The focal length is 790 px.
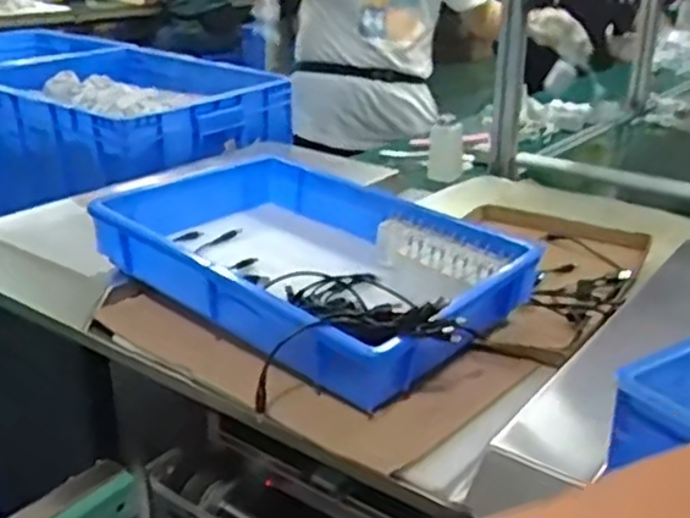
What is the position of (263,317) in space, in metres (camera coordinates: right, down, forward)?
(-0.077, 0.055, 0.748)

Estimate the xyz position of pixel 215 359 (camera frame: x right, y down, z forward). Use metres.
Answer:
(-0.127, 0.099, 0.785)

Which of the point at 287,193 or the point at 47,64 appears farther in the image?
the point at 47,64

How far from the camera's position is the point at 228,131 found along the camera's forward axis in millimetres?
1422

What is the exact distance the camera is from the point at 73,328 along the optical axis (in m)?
0.87

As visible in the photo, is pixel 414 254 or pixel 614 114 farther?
pixel 614 114

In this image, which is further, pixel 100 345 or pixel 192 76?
pixel 192 76

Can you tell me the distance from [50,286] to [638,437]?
689 mm

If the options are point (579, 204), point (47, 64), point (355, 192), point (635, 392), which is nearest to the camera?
point (635, 392)

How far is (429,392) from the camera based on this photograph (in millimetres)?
742

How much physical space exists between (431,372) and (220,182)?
43.0 centimetres

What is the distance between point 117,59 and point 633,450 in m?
1.52

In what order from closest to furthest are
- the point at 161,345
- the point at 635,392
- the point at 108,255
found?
the point at 635,392 < the point at 161,345 < the point at 108,255

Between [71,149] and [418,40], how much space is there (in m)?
0.76

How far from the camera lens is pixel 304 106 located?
1.75 metres

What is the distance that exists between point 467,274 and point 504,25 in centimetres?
85.3

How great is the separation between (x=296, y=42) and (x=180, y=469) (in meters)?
1.13

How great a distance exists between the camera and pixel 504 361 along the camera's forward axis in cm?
79.3

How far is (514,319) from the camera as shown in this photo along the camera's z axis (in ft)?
2.88

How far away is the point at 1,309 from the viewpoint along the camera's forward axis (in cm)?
95.0

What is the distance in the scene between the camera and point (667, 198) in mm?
1326

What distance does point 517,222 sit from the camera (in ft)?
3.71

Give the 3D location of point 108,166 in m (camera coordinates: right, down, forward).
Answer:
(-0.395, -0.154, 1.344)
